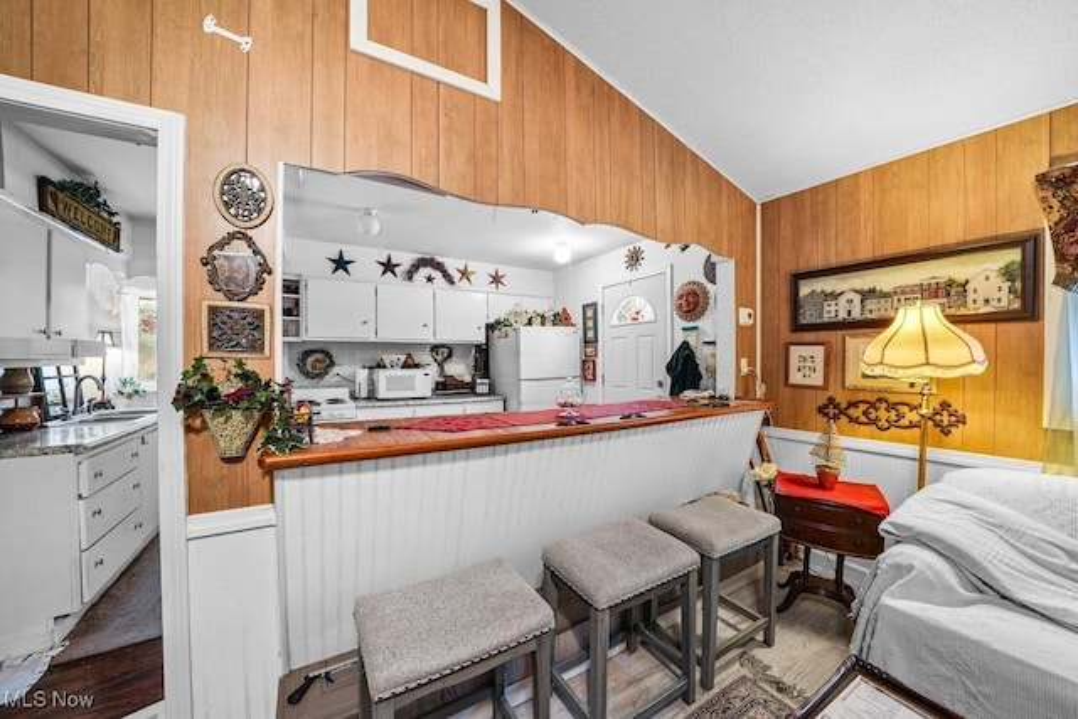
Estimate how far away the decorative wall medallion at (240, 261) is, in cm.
130.5
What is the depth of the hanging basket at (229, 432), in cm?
125.3
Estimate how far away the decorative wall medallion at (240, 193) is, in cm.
130.8
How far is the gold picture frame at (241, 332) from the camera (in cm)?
130.7
